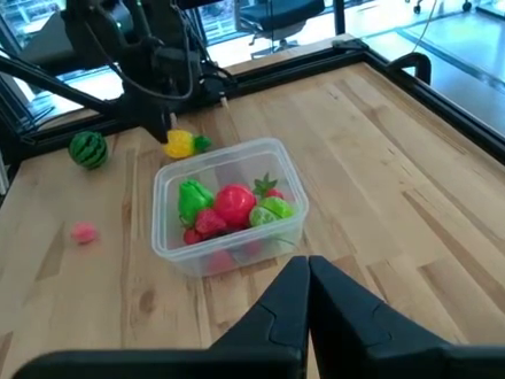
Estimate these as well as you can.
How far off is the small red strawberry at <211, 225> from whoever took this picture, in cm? 44.2 cm
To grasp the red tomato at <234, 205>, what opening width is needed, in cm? 4.6 cm
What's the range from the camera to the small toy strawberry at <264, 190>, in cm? 49.6 cm
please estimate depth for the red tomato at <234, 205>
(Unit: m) 0.440 m
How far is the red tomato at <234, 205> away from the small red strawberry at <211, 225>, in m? 0.037 m
